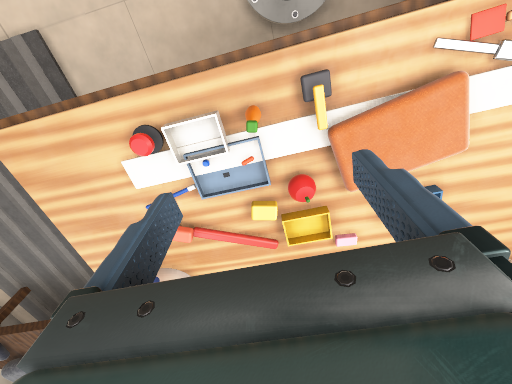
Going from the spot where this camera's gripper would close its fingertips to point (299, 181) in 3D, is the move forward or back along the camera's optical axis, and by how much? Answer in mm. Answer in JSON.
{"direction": "forward", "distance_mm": 349}

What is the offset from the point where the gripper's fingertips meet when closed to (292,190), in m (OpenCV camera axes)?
(0.073, 0.000, 0.356)

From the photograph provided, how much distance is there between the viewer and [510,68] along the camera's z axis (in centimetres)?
42.2

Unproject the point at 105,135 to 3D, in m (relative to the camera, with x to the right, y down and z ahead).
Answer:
(-0.307, -0.115, 0.501)

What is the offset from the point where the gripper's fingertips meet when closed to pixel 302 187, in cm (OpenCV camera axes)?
(9.1, -0.6, 34.4)

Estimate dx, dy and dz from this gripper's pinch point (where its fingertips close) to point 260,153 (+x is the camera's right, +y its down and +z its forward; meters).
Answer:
(0.006, -0.076, 0.355)

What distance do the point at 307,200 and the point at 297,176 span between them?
58mm

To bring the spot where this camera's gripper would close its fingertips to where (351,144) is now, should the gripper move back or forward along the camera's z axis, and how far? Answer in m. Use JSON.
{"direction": "forward", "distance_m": 0.309}

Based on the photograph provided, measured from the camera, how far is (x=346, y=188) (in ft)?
1.740

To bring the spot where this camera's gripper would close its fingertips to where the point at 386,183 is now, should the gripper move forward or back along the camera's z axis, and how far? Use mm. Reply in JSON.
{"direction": "back", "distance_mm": 47}

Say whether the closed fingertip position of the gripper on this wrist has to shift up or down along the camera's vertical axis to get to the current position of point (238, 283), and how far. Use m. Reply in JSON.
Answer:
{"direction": "down", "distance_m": 0.027}

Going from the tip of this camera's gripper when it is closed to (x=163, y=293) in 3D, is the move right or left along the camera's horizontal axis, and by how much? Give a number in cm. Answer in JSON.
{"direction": "left", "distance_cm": 2.8}

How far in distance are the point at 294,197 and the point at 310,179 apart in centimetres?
5.0

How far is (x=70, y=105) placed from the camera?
515 millimetres

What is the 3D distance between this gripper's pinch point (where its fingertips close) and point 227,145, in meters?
0.353

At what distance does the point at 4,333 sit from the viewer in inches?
56.68

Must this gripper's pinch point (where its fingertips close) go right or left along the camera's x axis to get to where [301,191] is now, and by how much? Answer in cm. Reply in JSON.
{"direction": "right", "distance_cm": 9.0}

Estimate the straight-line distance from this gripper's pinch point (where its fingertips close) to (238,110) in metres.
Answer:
0.356

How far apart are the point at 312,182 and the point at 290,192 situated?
0.163 feet

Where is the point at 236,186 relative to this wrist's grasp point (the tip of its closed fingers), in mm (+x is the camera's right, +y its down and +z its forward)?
(-47, -9, 400)
